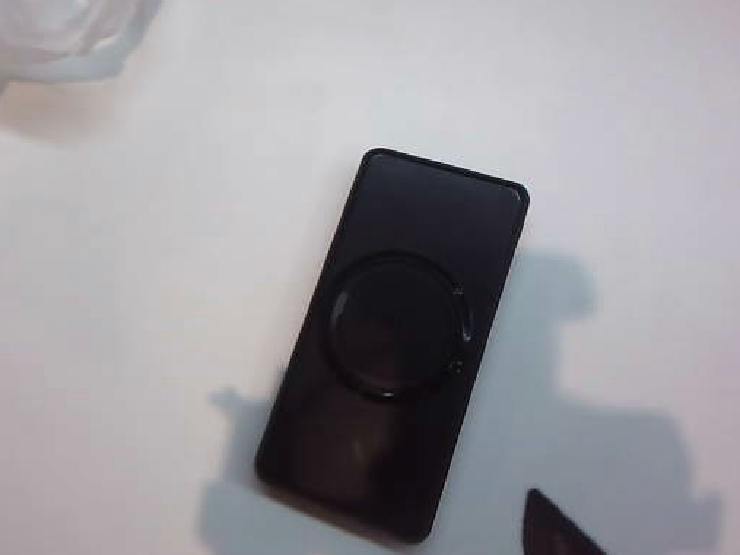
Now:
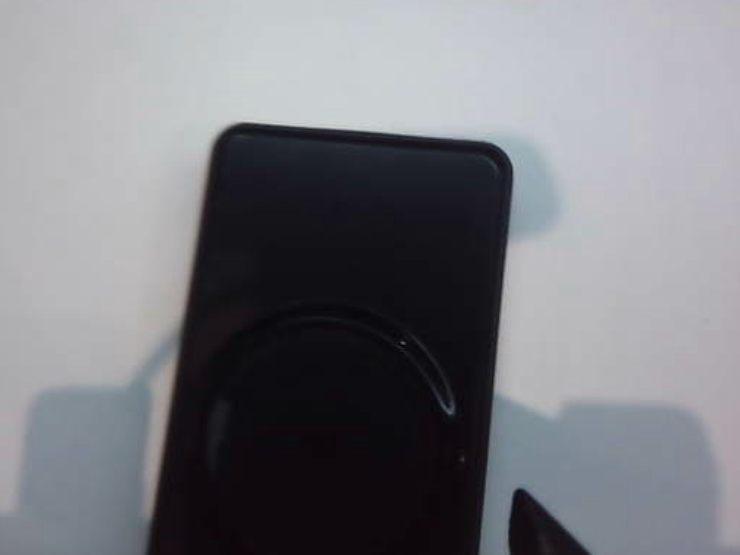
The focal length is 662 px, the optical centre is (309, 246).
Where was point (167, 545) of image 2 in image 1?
[300, 362]
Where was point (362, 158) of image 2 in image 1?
[446, 178]
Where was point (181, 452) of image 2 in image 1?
[317, 315]
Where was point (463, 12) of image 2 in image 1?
[522, 108]
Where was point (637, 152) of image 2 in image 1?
[608, 206]
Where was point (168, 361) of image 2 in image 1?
[313, 273]
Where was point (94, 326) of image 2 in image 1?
[275, 246]
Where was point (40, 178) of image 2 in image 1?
[260, 160]
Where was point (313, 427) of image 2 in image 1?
[391, 313]
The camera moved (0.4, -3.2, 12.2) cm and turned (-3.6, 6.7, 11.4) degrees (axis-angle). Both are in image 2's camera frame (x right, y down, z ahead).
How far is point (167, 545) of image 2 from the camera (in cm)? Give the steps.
In image 1: (300, 362)
Lens distortion: small
Without the rotation = (300, 362) rotated by (3.6, -6.7, -11.4) degrees = (242, 328)
Shift in y = 328 - 545 = -217 px
Pixels from centre = 328 - 246 = 82 px
Depth = (focal length · move down - pixels from centre · move ahead) / shift = (662 · (-3.2) - 82 · 12.2) / (-217) = (-2118.4 - 1000.4) / (-217) = -3118.8 / (-217) = 14.4 cm
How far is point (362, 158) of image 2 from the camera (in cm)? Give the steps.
In image 1: (446, 178)
Lens distortion: small
Without the rotation = (446, 178) rotated by (3.6, -6.7, -11.4) degrees = (348, 119)
Shift in y = 119 - 158 = -39 px
Pixels from centre = 119 - 246 = -127 px
Depth = (focal length · move down - pixels from centre · move ahead) / shift = (662 · (-3.2) - (-127) · 12.2) / (-39) = (-2118.4 - (-1549.4)) / (-39) = -569 / (-39) = 14.6 cm
